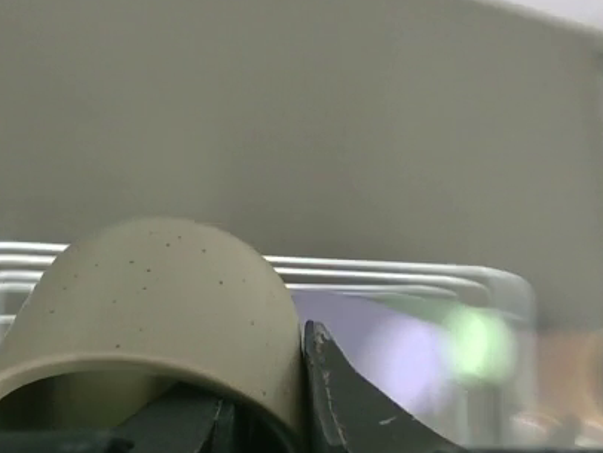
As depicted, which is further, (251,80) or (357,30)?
(357,30)

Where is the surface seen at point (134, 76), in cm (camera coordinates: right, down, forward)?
(-13.3, -11.9, 46.2)

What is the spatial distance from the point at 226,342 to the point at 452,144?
0.560 metres

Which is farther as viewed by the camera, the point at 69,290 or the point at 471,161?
the point at 471,161

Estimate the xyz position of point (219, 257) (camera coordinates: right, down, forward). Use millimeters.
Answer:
(-16, 6, 115)

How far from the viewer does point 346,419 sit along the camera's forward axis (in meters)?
0.083

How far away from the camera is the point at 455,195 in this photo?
61.3 cm

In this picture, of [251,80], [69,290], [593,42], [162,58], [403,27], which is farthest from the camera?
[593,42]

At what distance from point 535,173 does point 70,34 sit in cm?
51.2

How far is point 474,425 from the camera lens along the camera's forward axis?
0.579 metres

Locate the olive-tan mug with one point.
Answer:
[162, 297]

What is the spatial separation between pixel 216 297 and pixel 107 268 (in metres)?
0.021

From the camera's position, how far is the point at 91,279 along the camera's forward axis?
10.3 cm

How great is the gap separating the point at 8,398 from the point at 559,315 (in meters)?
0.663

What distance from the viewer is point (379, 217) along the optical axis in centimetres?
56.0

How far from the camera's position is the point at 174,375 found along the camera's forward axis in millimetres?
91

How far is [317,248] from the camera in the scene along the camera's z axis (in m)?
0.520

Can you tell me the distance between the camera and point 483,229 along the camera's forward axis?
626 millimetres
